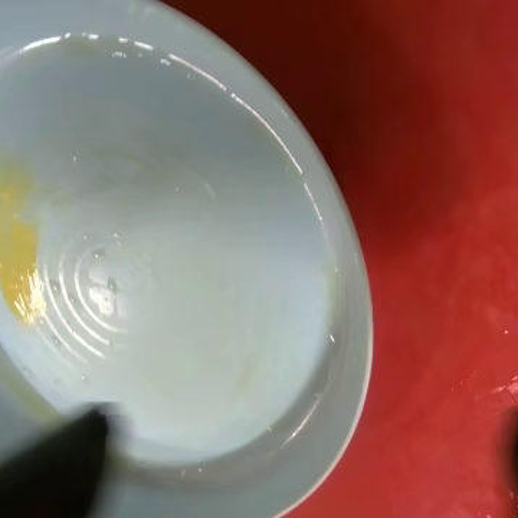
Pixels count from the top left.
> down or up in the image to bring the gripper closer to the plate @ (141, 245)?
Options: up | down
up
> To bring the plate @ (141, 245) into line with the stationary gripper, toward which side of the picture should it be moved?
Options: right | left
right
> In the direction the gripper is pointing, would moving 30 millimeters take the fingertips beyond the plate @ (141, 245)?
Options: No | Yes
No
